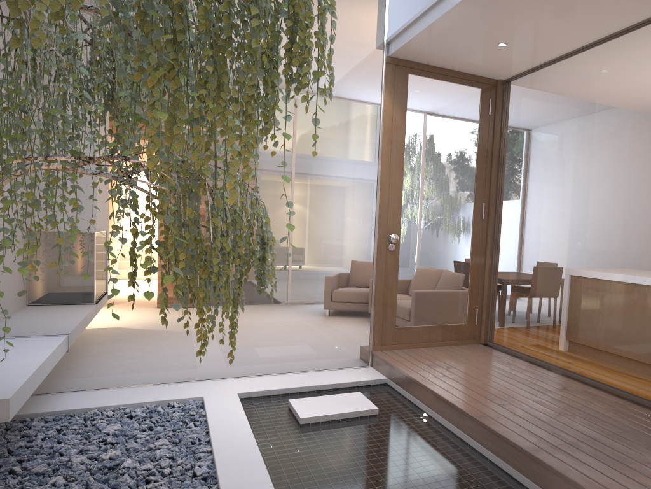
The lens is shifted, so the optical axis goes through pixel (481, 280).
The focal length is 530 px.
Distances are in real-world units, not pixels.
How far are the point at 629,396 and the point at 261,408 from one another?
8.04 ft

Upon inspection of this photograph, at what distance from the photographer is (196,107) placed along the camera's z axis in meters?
1.32

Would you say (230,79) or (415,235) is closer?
(230,79)

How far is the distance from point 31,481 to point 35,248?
1.68m

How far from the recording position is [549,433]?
2839 mm

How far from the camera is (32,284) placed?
342cm

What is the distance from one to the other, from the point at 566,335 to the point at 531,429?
4.41 feet

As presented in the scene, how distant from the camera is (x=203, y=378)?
3967 mm

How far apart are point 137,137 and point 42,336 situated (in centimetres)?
278

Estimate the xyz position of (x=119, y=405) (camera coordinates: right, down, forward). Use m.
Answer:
(-2.24, 0.79, 3.39)

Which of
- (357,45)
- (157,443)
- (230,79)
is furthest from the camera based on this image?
(357,45)

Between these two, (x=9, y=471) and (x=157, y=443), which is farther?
(x=157, y=443)

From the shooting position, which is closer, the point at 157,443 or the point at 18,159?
the point at 18,159

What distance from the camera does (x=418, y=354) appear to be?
15.0 ft

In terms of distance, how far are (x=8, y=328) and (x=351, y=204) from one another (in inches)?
97.4

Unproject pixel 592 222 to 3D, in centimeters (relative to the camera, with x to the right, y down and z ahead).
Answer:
(84, -42, 388)

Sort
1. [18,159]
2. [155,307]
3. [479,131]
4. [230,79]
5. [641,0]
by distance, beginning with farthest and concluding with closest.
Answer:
[479,131] > [155,307] > [641,0] > [230,79] > [18,159]

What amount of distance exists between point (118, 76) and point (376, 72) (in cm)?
245

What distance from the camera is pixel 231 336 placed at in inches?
86.0

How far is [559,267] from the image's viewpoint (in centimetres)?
420

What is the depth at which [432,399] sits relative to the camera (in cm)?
354

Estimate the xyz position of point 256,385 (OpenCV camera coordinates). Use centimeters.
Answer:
(-160, 77, 392)

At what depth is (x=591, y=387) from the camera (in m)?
3.85
